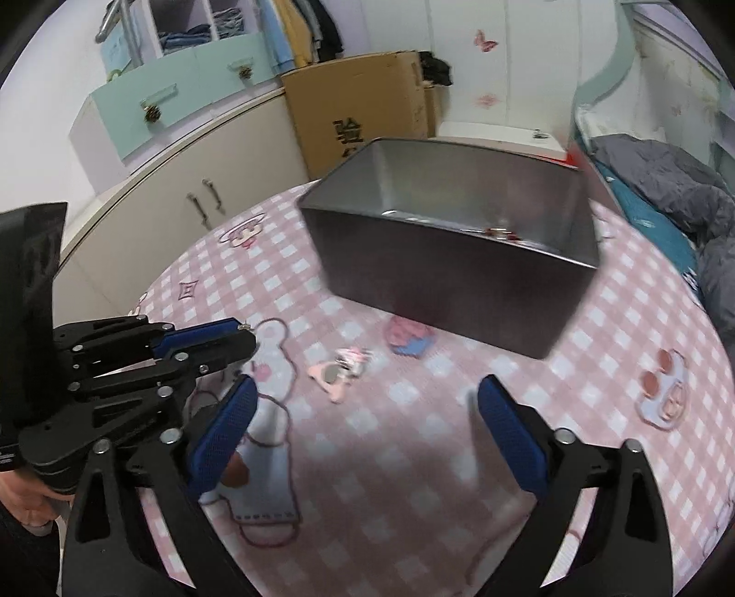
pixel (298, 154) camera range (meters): 0.992
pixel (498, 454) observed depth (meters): 0.103
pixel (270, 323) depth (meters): 0.174
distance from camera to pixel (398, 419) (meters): 0.124
